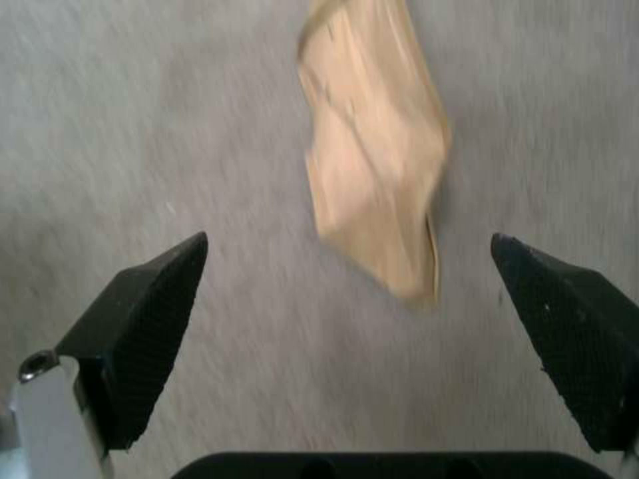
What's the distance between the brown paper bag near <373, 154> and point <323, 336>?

Just about 112 millimetres.

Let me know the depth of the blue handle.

I don't see the blue handle anywhere in the frame.

